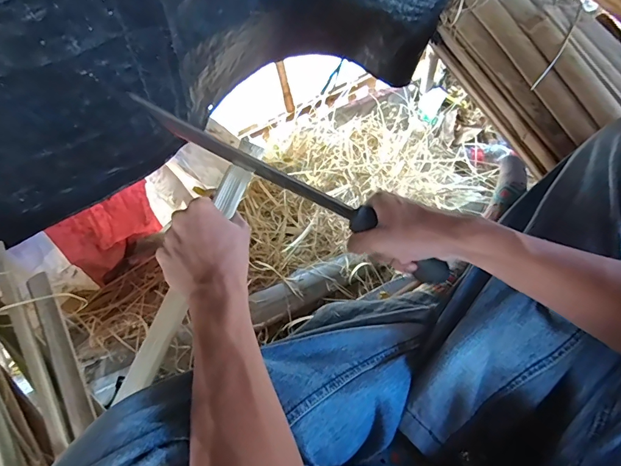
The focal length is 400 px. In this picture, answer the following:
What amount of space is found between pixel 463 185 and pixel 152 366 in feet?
3.007

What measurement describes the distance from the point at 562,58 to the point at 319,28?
37.7 centimetres

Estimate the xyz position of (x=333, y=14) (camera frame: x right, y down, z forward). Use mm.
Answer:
(39, -364, 663)

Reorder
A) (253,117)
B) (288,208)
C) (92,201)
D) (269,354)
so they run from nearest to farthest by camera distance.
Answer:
(269,354)
(92,201)
(288,208)
(253,117)

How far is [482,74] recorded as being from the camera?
590mm

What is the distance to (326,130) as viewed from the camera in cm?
110.6

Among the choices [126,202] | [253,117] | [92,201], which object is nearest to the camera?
[92,201]

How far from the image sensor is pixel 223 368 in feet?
1.052

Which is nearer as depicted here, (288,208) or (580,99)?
(580,99)

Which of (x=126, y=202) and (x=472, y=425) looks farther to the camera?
(x=126, y=202)

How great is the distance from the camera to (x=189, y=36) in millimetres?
508

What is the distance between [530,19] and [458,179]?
1.972ft

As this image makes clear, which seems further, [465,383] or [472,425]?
[472,425]

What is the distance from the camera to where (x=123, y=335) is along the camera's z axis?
36.77 inches

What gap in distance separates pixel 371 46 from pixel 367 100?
49.2 cm

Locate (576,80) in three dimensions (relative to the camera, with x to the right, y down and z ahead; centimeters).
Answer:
(34.5, -19.8, 51.7)

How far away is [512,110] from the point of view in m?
0.565

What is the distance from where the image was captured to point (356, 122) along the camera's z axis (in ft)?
3.709

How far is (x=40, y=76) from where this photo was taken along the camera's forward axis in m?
0.434

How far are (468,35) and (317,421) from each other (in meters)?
0.566

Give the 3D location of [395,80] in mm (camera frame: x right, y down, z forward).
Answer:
(152, -273, 711)

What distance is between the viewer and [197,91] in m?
0.616

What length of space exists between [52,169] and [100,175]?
6.7 centimetres
